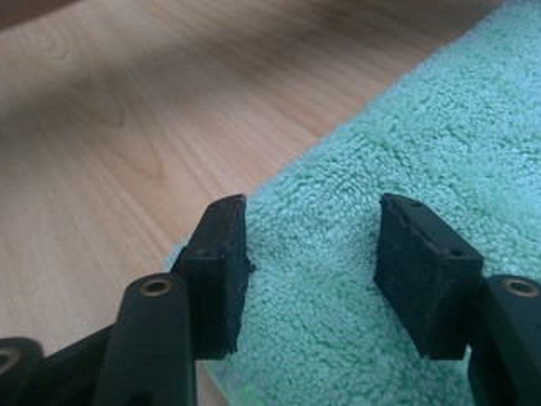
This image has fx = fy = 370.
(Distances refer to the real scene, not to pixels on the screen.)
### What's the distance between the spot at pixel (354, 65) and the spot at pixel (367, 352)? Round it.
5 in

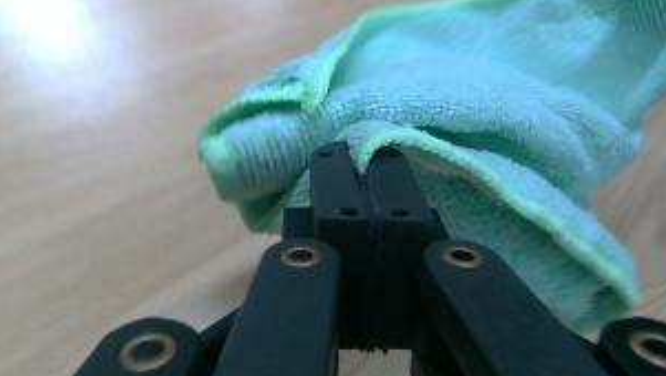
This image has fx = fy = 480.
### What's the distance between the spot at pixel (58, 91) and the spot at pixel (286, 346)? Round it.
11 in

